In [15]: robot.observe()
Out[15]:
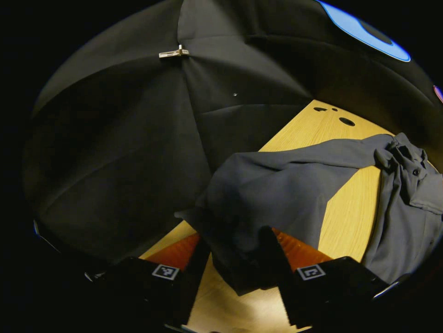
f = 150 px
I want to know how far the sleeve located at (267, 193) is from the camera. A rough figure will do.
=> 168 mm
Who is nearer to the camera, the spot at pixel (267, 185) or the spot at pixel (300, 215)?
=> the spot at pixel (300, 215)
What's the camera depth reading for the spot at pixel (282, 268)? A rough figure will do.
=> 67 mm
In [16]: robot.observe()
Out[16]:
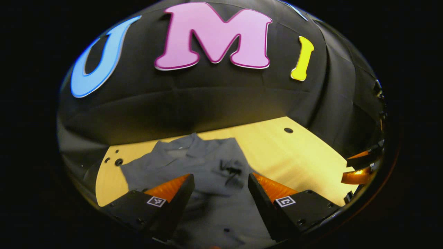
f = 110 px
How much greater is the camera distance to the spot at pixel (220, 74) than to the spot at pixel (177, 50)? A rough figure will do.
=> 97 mm
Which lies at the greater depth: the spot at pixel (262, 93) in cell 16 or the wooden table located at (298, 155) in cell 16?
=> the spot at pixel (262, 93) in cell 16
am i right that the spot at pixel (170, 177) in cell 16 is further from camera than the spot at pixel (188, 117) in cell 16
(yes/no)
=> no
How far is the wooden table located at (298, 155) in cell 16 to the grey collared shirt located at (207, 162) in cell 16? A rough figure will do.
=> 340 mm
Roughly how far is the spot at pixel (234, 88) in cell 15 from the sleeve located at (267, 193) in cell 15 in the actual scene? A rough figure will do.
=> 414 mm
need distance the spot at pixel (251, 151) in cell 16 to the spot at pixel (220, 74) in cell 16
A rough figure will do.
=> 316 mm
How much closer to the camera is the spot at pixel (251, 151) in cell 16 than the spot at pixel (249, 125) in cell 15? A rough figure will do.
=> 124 mm
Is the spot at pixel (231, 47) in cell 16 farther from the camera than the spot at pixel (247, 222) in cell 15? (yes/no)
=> yes
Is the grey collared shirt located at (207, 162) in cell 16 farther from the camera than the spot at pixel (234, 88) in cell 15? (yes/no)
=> no
